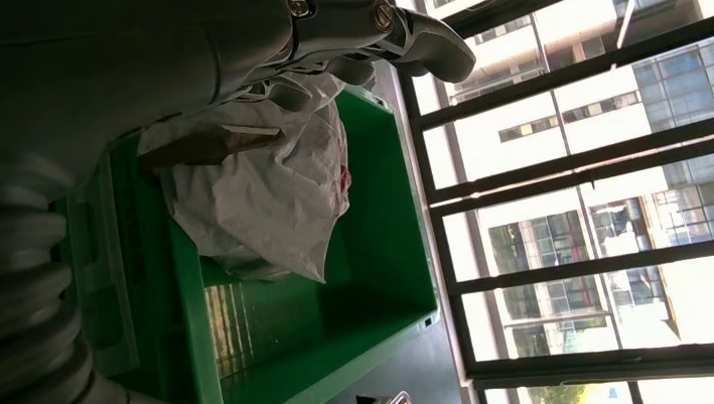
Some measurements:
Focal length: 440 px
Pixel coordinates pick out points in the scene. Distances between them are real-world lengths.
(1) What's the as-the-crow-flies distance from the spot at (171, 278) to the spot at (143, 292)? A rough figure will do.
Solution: 19mm.
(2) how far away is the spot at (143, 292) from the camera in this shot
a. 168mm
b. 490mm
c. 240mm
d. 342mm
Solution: c
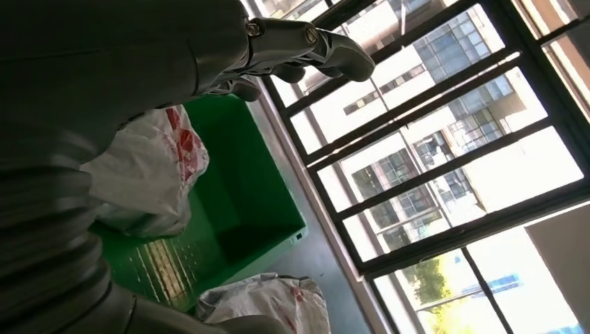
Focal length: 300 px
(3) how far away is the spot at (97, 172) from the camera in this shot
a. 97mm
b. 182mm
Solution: b
